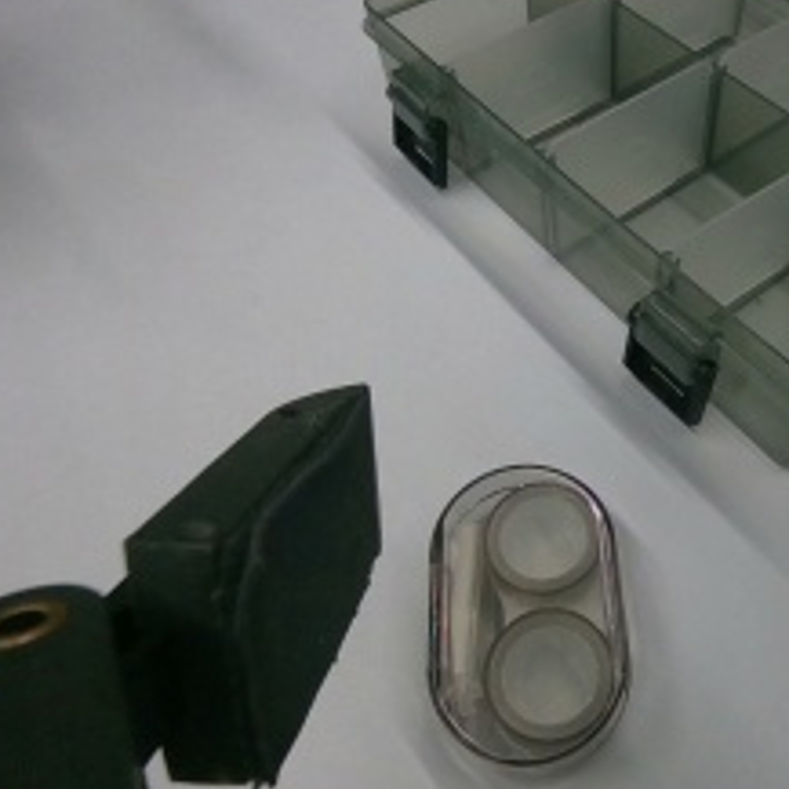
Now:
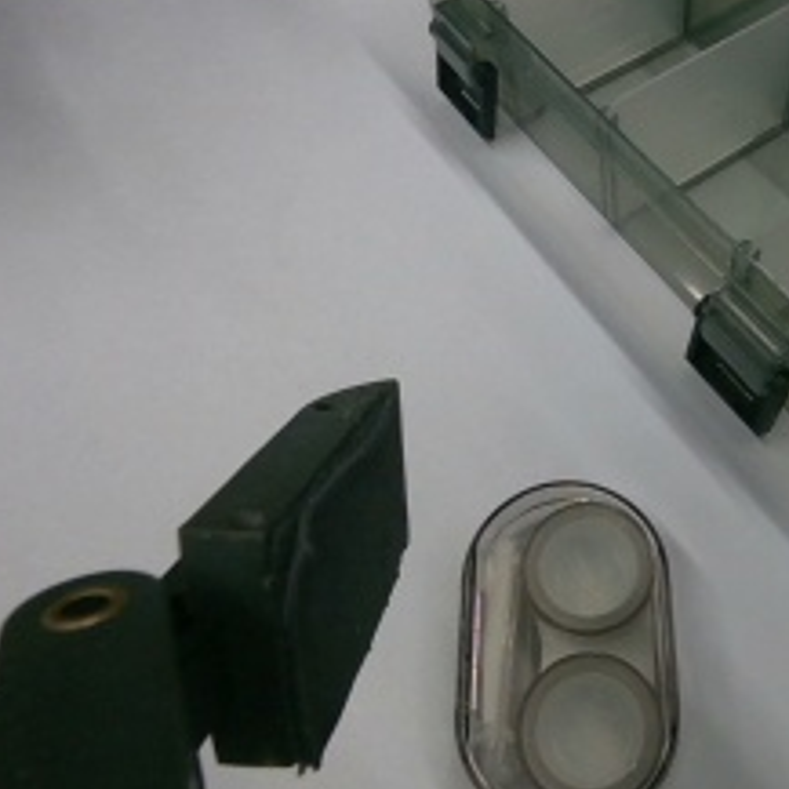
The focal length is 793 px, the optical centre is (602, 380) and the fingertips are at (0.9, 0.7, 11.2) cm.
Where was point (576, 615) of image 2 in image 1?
[534, 579]
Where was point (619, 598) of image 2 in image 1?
[572, 561]
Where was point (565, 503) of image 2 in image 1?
[520, 484]
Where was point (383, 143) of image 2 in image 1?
[345, 194]
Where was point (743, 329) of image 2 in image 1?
[672, 329]
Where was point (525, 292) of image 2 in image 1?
[478, 316]
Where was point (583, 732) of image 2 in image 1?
[544, 676]
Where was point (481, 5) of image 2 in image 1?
[433, 70]
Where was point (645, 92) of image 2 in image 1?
[576, 136]
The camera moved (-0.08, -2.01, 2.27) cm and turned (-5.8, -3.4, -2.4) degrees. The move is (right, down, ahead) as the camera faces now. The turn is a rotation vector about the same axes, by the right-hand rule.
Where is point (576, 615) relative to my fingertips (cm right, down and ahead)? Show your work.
Match in image 1: (534, 579)
Lens distortion: small
Without the rotation = (534, 579) rotated by (5.8, 3.4, 2.4) degrees = (576, 493)
Shift in y = 493 - 615 = -122 px
Pixels from centre = 493 - 380 = 113 px
Depth = (focal length * move down - pixels from centre * move ahead) / shift = (793 * (-2.01) - 113 * 2.27) / (-122) = (-1593.93 - 256.51) / (-122) = -1850.44 / (-122) = 15.2 cm
Right of the camera = (x - centre x) * depth / focal length = (576 - 602) * 15.2 / 793 = -0.5 cm
Down from the camera = (y - centre y) * depth / focal length = (615 - 380) * 15.2 / 793 = 4.5 cm
Offset = (right, down, depth) - fingertips = (-0.5, 4.5, 15.2) - (0.9, 0.7, 11.2) = (-1.4, 3.8, 4.0) cm
Would closing now pinch that exact spot? no
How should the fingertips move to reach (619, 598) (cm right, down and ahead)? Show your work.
Match in image 1: (572, 561)
Lens distortion: small
Without the rotation = (572, 561) rotated by (5.8, 3.4, 2.4) degrees = (613, 478)
Shift in y = 478 - 598 = -120 px
Pixels from centre = 478 - 380 = 98 px
Depth = (focal length * move down - pixels from centre * move ahead) / shift = (793 * (-2.01) - 98 * 2.27) / (-120) = (-1593.93 - 222.46) / (-120) = -1816.39 / (-120) = 15.1 cm
Right of the camera = (x - centre x) * depth / focal length = (619 - 602) * 15.1 / 793 = 0.3 cm
Down from the camera = (y - centre y) * depth / focal length = (598 - 380) * 15.1 / 793 = 4.2 cm
Offset = (right, down, depth) - fingertips = (0.3, 4.2, 15.1) - (0.9, 0.7, 11.2) = (-0.6, 3.5, 3.9) cm
Would closing now pinch that exact spot? no
